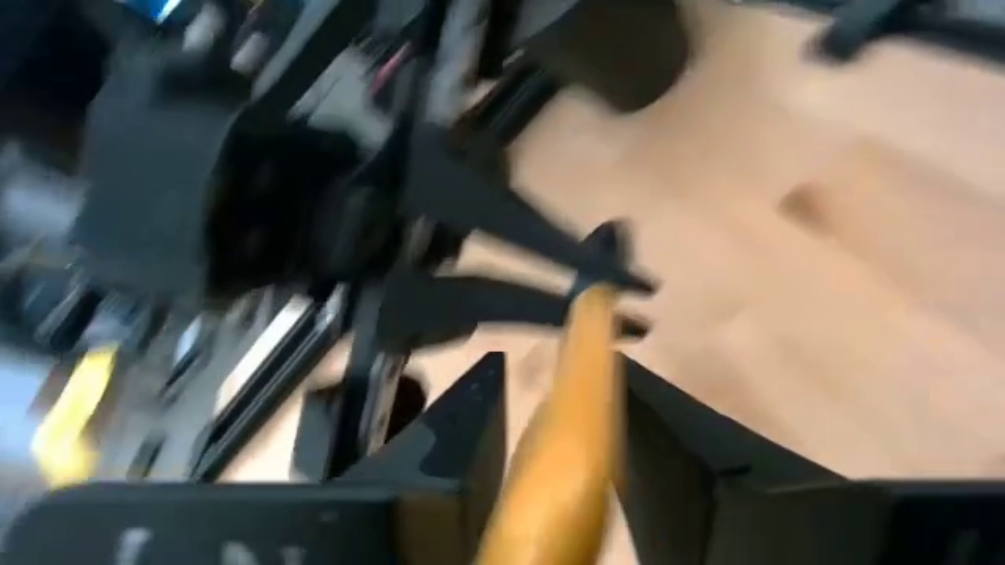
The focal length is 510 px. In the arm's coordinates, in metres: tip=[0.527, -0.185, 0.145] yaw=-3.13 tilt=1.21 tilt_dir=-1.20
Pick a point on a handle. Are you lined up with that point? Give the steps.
Handle: pixel (573, 424)
Spot straight below the gripper: (789, 515)
Error right in the image ≈ 0.014 m (measured parallel to the ground, though from here the point appears left of the landing spot)
Error up in the image ≈ -0.021 m (measured parallel to the ground, though from here the point appears above the landing spot)
Image right, in the arm's axes = (cos(yaw), sin(yaw)) = (cos(-3.13), sin(-3.13)) = (-1.000, -0.012)
Image up, in the arm's axes = (-sin(yaw), cos(yaw)) = (0.012, -1.000)
Move = error right * image right + error up * image up = 0.014 * (-1.000, -0.012) + (-0.021) * (0.012, -1.000) = (-0.014, 0.021) m
Target = tip + move = (0.527, -0.185) + (-0.014, 0.021) = (0.513, -0.164) m
Distance to move = sqrt((-0.014)^2 + 0.021^2) = 0.025 m
Lined up (within 0.02 m)? 0.025 >= 0.02, so no
